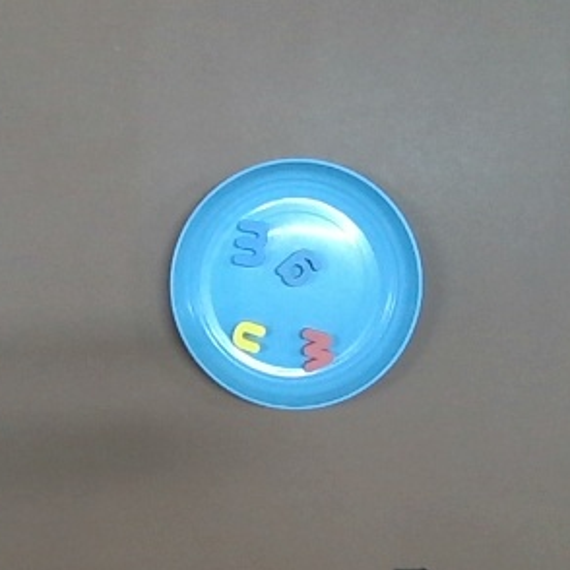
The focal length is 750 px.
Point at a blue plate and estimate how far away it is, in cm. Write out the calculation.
Position in the image: (299, 278)
Edges: (207, 195), (384, 372)
Span in the image = √((384 − 207)² + (372 − 195)²) = 250 px
Physical span ≈ 19.7 cm
Distance = focal length × physical span ÷ span in the image = 750 × 19.7 ÷ 250 = 59.1 cm
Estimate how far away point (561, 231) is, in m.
0.60
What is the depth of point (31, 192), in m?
0.61
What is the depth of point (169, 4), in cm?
59.2
